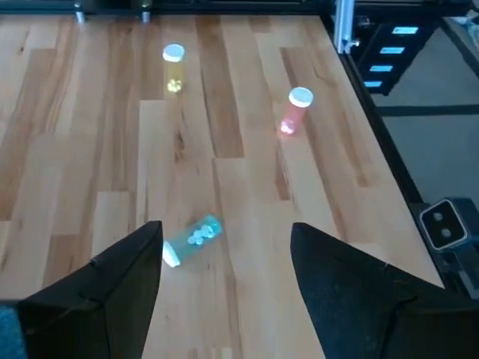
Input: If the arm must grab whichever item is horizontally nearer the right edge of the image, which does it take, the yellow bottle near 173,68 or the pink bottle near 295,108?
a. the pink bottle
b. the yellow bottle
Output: a
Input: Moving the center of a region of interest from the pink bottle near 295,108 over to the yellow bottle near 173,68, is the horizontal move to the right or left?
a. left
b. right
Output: a
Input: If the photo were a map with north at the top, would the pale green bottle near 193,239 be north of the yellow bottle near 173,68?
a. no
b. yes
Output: a
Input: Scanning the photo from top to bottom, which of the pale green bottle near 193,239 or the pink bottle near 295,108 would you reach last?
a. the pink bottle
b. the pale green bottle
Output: b
